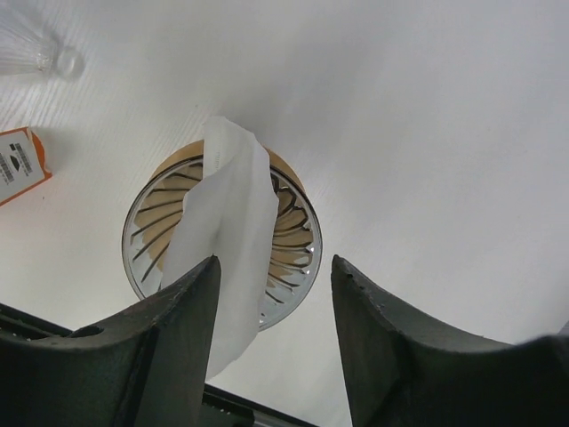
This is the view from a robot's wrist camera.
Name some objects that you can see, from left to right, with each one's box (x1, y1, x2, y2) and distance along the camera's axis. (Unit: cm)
1. white orange box: [0, 127, 52, 206], 31.1 cm
2. clear glass: [122, 156, 322, 330], 20.5 cm
3. white paper napkin: [162, 117, 278, 379], 15.2 cm

